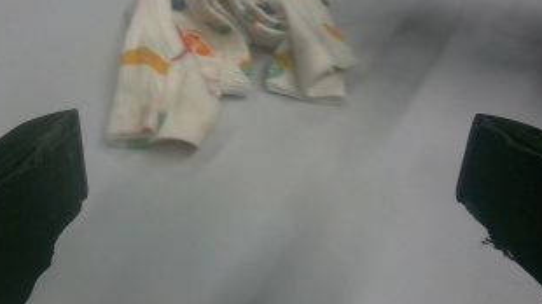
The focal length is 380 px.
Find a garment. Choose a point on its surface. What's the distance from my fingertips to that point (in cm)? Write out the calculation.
Where the fingertips would meet: at (268, 137), depth ≈ 11.4 cm
Garment: at (231, 7), depth ≈ 25.2 cm
Forward = object depth − fingertip depth = 25.2 − 11.4 = 13.8 cm
Right of the fingertips ≈ -1.3 cm
Down from the fingertips ≈ -7.7 cm
Straight-line distance = √(forward² + right² + down²) = √(13.8² + (-1.3)² + (-7.7)²) = 15.9 cm
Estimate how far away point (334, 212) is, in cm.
20.0
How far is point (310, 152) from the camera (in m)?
0.22
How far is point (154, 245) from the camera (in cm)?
18.1
